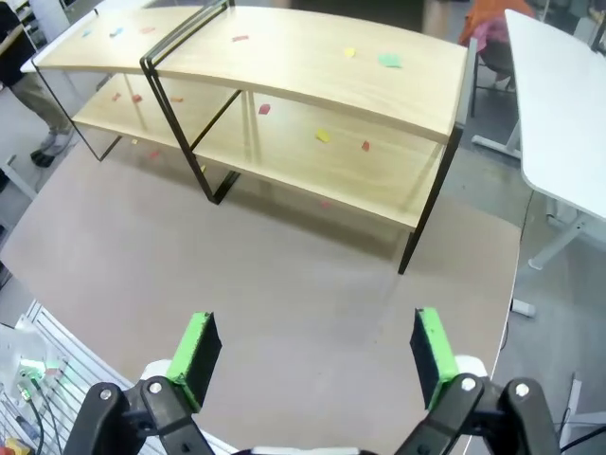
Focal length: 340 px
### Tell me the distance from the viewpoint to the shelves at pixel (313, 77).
About 36.2 centimetres from the camera.

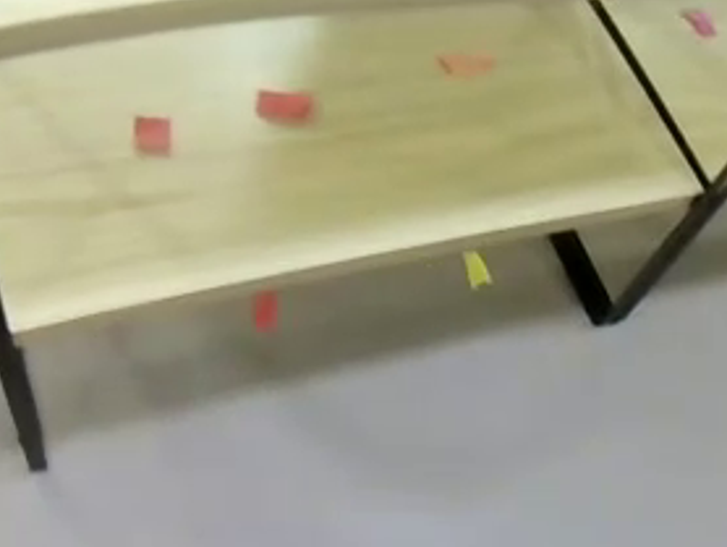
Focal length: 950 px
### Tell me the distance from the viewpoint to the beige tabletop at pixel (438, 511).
About 57.5 centimetres from the camera.

